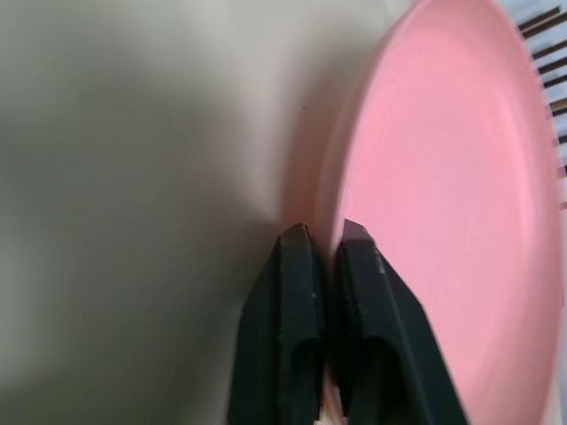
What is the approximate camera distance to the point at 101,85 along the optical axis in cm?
7.8

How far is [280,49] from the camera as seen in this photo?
0.125 meters

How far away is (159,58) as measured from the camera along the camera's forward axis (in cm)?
8.9

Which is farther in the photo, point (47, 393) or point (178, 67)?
point (178, 67)

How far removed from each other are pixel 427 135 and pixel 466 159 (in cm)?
4.0

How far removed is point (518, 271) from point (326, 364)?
18.2cm

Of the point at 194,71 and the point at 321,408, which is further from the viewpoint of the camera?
the point at 194,71

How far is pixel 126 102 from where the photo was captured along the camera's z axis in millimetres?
81

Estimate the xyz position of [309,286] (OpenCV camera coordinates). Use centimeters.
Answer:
(0.5, 1.4, 6.5)

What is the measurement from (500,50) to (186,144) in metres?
0.157

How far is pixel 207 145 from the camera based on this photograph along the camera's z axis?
0.094 meters

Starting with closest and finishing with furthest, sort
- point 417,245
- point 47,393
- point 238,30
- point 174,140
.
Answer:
1. point 47,393
2. point 174,140
3. point 238,30
4. point 417,245

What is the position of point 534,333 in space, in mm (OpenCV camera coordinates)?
(136, 65, 185)

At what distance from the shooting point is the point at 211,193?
0.304 ft

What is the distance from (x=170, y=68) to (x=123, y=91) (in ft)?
0.051

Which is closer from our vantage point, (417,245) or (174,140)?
(174,140)

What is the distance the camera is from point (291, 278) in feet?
0.217

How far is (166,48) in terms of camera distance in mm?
91

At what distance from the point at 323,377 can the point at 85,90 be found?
3.07 inches

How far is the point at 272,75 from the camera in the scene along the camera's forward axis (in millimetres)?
119

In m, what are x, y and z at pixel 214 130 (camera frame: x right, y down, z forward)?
(-0.018, -0.022, 0.096)

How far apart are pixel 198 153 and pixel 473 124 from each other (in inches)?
5.76

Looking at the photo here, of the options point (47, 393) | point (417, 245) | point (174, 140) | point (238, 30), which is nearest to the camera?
point (47, 393)
